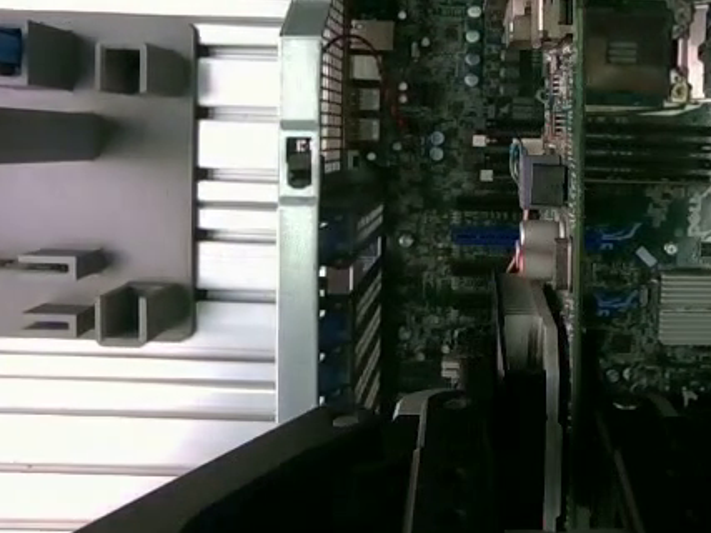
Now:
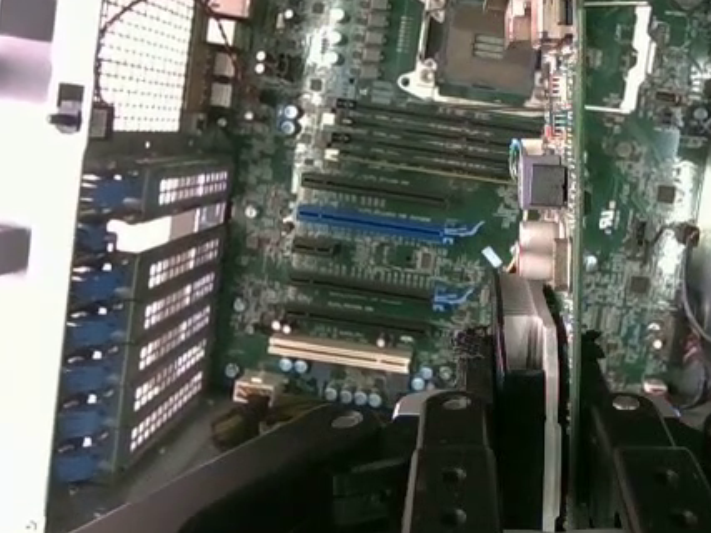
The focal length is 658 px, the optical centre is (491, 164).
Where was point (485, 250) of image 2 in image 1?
[639, 251]
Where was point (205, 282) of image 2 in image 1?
[377, 315]
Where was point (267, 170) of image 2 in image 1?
[417, 198]
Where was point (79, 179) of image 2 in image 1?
[317, 228]
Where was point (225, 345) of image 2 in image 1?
[396, 374]
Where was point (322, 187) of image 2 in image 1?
[473, 208]
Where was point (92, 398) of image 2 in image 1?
hidden
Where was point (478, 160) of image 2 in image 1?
[624, 164]
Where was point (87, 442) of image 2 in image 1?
hidden
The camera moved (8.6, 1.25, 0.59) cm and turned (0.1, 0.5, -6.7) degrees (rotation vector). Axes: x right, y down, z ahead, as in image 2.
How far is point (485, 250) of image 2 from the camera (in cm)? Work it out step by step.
Match in image 1: (639, 251)
Lens distortion: small
Corrected for the turn = (639, 251) rotated by (-0.1, -0.5, 6.7) degrees = (622, 268)
Parallax in x = 622 - 485 = 137 px
Pixels from centre = 622 - 491 = 131 px
Depth = (focal length * move right - pixels from centre * move ahead) / parallax = (658 * 8.6 - 131 * 0.59) / 137 = (5658.8 - 77.29) / 137 = 5581.51 / 137 = 40.7 cm
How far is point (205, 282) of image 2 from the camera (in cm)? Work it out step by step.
Match in image 1: (377, 315)
Lens distortion: small
Corrected for the turn = (377, 315) rotated by (-0.1, -0.5, 6.7) degrees = (354, 302)
Parallax in x = 354 - 205 = 149 px
Pixels from centre = 354 - 491 = -137 px
Depth = (focal length * move right - pixels from centre * move ahead) / parallax = (658 * 8.6 - (-137) * 0.59) / 149 = (5658.8 - (-80.83)) / 149 = 5739.63 / 149 = 38.5 cm
